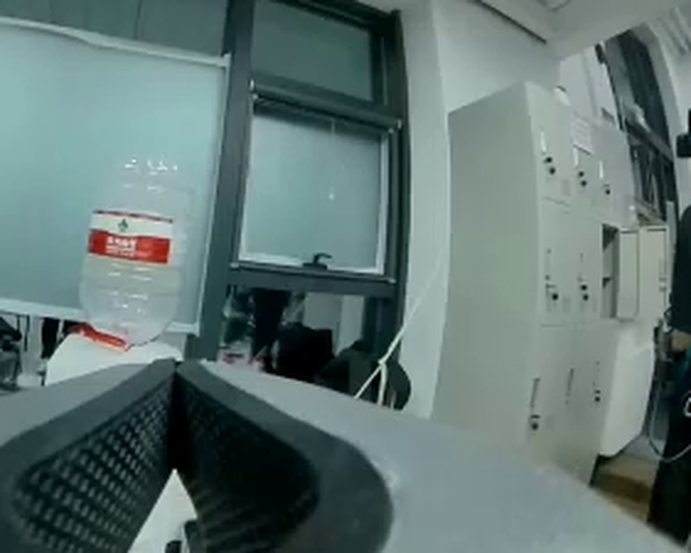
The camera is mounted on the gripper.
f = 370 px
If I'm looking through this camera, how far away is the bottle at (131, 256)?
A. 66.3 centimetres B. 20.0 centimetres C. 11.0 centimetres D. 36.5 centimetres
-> A
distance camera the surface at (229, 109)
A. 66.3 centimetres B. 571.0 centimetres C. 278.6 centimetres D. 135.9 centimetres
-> D
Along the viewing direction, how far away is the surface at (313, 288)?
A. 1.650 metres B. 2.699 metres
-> A
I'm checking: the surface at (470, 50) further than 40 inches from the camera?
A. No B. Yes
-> B
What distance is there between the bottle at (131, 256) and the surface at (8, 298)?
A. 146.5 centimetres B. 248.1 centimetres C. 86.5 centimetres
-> C
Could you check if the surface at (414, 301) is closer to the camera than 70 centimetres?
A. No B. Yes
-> A
